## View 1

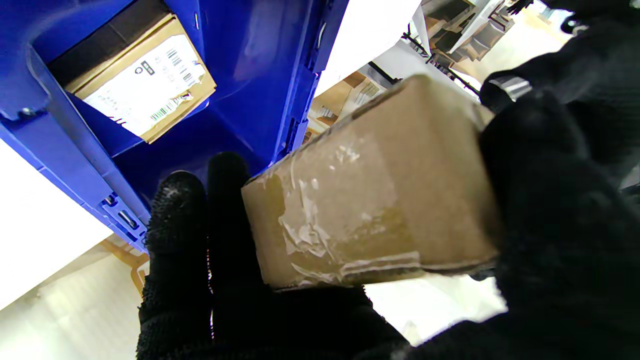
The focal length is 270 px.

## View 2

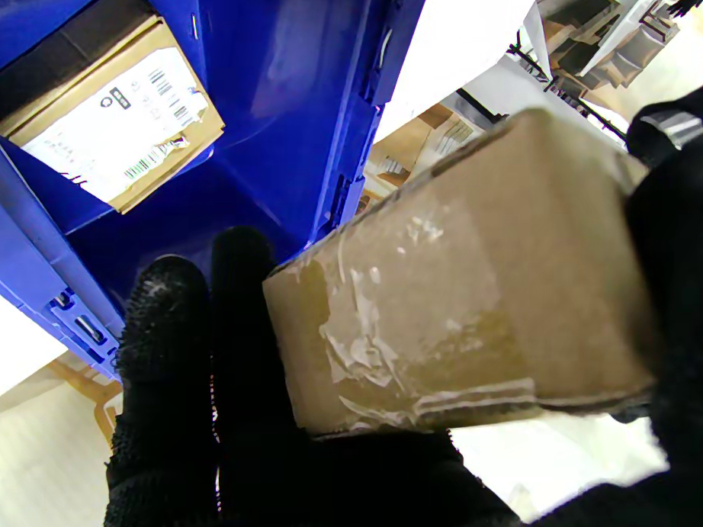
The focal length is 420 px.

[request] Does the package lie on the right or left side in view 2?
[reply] left
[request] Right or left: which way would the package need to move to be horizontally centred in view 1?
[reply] right
